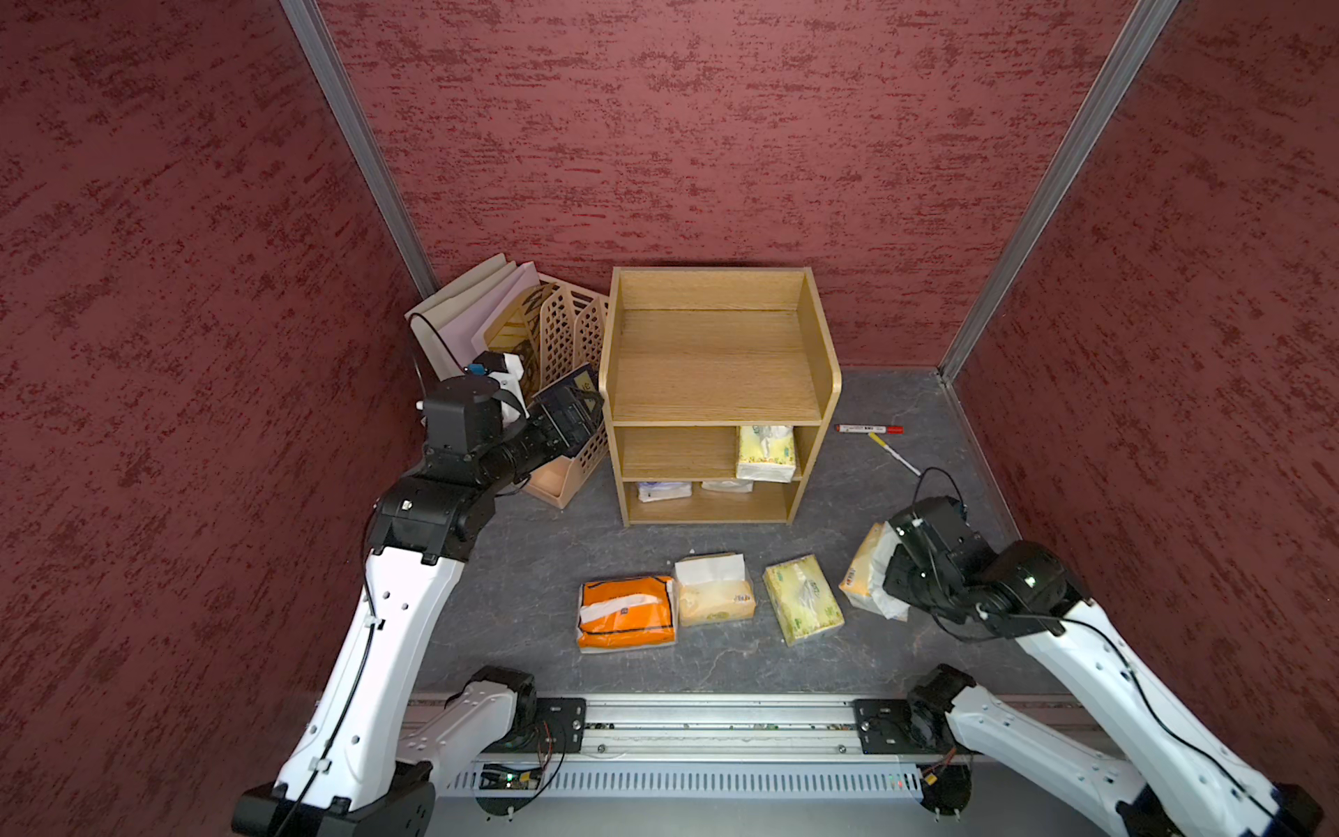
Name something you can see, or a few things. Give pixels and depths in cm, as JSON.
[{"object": "cream tissue pack", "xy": [715, 589], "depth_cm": 83.8}, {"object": "orange tissue pack", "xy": [632, 612], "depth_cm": 79.7}, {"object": "yellow white pen", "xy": [875, 438], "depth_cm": 110.0}]
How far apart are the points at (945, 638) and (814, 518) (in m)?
0.289
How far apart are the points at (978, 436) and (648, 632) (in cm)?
87.6
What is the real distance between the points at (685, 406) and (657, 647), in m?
0.402
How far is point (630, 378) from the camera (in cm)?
77.1
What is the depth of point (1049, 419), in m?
0.936
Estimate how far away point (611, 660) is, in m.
0.817
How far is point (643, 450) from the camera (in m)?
0.874
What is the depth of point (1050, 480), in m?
0.930
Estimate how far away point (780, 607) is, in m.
0.838
